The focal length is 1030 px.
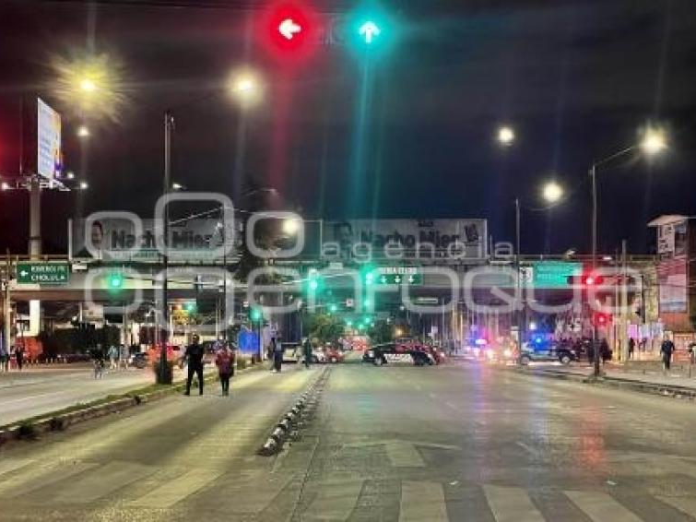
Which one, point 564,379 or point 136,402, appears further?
point 564,379

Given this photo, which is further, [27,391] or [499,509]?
[27,391]

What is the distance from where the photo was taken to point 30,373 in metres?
58.1

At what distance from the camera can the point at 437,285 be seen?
73.8 m

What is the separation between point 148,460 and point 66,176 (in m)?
40.1

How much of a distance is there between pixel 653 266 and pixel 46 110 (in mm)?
49901

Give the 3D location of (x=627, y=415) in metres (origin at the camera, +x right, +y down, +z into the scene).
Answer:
(6.24, 3.45, 23.07)

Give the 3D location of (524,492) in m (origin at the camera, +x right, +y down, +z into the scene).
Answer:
(1.97, 2.60, 11.55)

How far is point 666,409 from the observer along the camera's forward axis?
991 inches

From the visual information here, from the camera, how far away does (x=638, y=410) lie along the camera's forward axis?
24631 mm

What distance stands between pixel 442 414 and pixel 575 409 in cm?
393

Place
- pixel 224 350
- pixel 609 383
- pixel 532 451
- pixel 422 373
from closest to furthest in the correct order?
pixel 532 451 → pixel 224 350 → pixel 609 383 → pixel 422 373

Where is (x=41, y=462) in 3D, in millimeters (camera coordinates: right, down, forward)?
(-4396, 2885, 14752)

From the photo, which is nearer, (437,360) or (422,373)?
(422,373)

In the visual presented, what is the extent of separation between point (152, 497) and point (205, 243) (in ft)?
218

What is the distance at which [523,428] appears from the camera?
1974 cm

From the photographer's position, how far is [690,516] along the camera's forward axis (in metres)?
10.0

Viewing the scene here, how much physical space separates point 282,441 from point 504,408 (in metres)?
9.79

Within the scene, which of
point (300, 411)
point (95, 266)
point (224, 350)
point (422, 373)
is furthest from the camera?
point (95, 266)

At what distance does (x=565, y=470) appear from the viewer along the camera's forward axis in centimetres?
1342

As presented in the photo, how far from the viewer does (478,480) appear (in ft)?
41.3

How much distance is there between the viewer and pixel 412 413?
77.6ft

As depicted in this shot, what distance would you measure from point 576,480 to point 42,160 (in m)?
39.5
